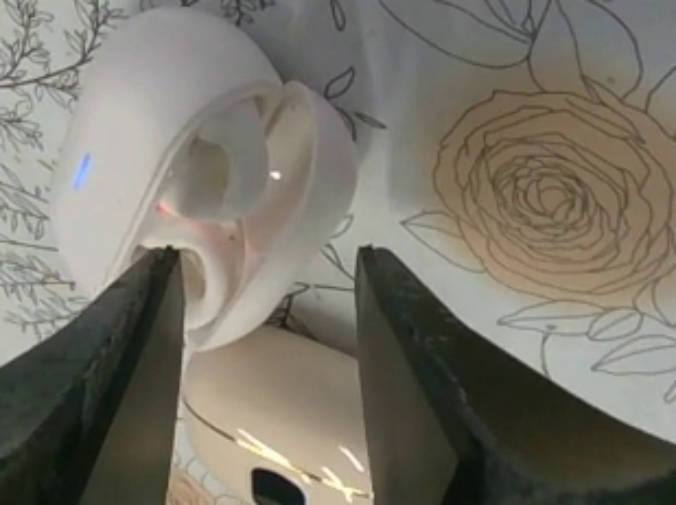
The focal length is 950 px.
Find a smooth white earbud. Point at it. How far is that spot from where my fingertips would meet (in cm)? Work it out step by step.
Where the fingertips would meet: pixel (266, 269), depth ≈ 14.9 cm
Smooth white earbud: pixel (219, 169), depth ≈ 14.5 cm
Ahead = object depth − fingertip depth = 14.5 − 14.9 = -0.4 cm
Right of the fingertips ≈ -0.7 cm
Down from the fingertips ≈ -1.6 cm
Distance = √(ahead² + right² + down²) = √((-0.4)² + (-0.7)² + (-1.6)²) = 1.8 cm
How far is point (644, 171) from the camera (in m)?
0.14
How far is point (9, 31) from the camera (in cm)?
18.5
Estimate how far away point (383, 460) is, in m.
0.11
